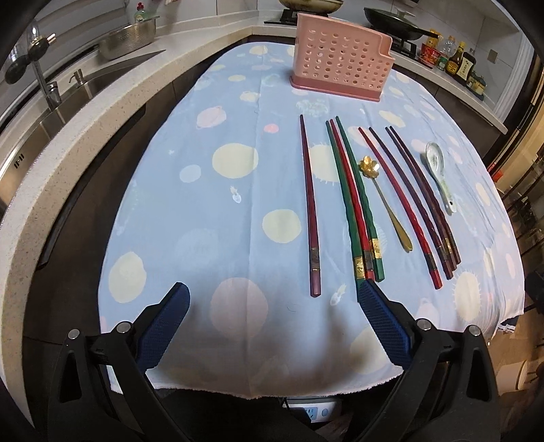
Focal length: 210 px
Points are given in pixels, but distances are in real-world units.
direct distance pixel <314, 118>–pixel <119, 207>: 0.275m
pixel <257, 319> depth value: 0.142m
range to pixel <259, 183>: 0.203m
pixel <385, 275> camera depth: 0.163m
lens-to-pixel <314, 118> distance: 0.268m
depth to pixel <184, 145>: 0.228m
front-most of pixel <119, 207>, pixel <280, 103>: pixel <119, 207>
